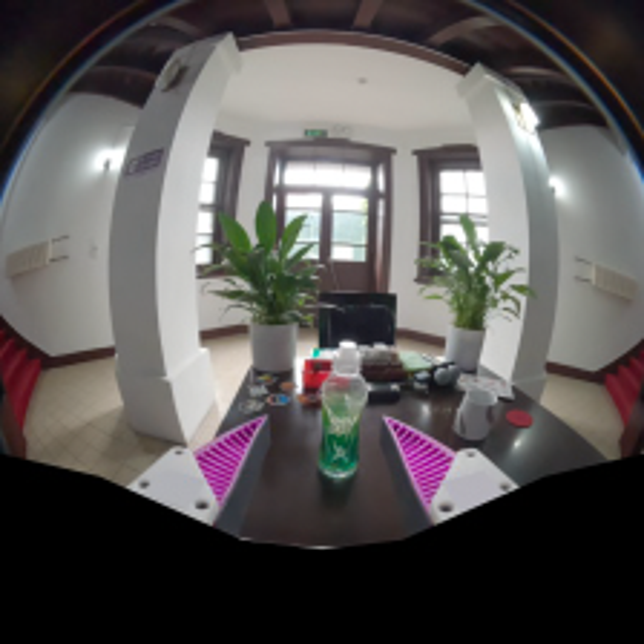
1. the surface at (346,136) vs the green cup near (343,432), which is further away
Of the two, the surface at (346,136) and the green cup near (343,432), the farther is the surface at (346,136).
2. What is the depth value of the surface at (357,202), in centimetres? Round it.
The camera sees the surface at (357,202) at a depth of 371 centimetres.
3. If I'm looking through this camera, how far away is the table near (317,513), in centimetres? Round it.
The table near (317,513) sits 29 centimetres from the camera.
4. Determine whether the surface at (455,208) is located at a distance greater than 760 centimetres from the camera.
No.
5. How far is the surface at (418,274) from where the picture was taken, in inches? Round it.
The depth of the surface at (418,274) is 141 inches.
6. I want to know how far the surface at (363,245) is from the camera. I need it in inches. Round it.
In this image, the depth of the surface at (363,245) is roughly 153 inches.
